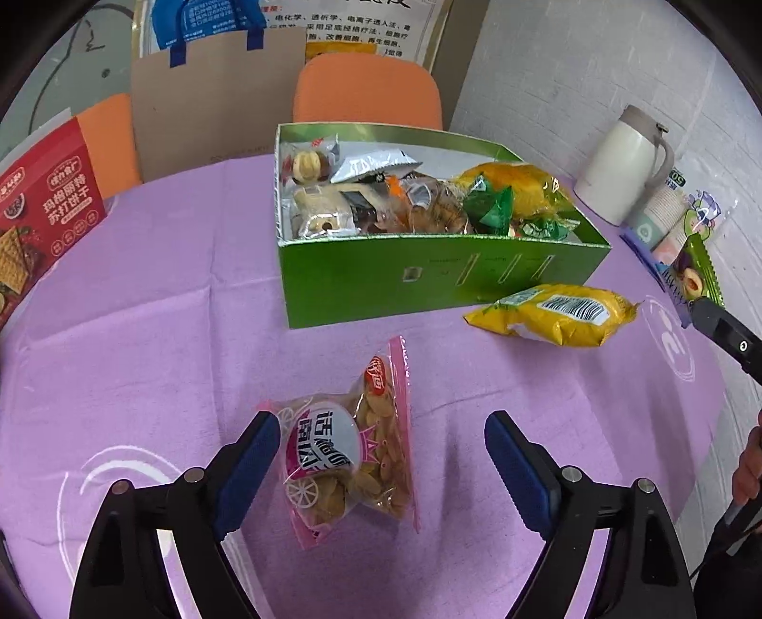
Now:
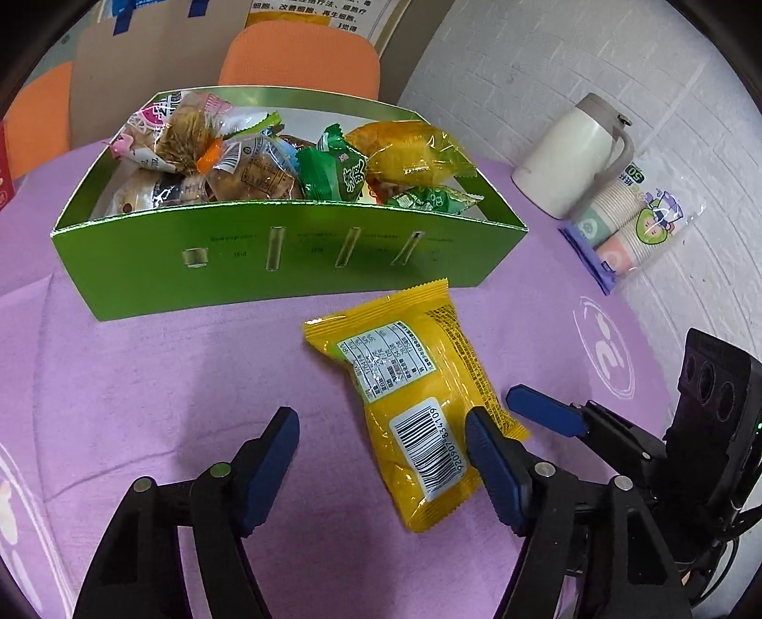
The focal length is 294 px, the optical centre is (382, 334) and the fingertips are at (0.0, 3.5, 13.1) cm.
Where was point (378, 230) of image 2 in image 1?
[530, 255]
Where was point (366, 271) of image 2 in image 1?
[512, 284]
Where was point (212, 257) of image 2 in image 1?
[423, 274]
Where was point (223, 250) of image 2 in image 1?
[434, 269]
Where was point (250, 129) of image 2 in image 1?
[395, 166]
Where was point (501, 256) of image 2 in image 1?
[594, 268]
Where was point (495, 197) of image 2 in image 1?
[585, 222]
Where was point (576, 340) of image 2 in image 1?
[647, 332]
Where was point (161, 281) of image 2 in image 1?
[372, 293]
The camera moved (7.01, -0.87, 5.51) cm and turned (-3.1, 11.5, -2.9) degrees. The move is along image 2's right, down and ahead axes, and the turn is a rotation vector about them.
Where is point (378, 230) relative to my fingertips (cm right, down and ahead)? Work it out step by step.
Same point in image 1: (530, 255)
Lens distortion: too large to triangulate
Estimated depth ≈ 14.1 cm
Right of the camera ≈ -0.2 cm
Down from the camera ≈ -5.2 cm
Offset = (right, down, depth) - fingertips = (-0.2, -5.2, 14.1) - (0.0, 3.5, 13.1) = (-0.2, -8.7, 1.0) cm
If I closed now, would that point be between the fingertips? no
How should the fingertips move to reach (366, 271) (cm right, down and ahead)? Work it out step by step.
Same point in image 1: (512, 284)
Lens distortion: too large to triangulate
Estimated depth ≈ 16.8 cm
Right of the camera = (x - centre x) · depth / focal length = (366 - 382) · 16.8 / 294 = -0.9 cm
Down from the camera = (y - centre y) · depth / focal length = (271 - 334) · 16.8 / 294 = -3.6 cm
Offset = (right, down, depth) - fingertips = (-0.9, -3.6, 16.8) - (0.0, 3.5, 13.1) = (-0.9, -7.1, 3.7) cm
If I closed now, would that point be between the fingertips? no
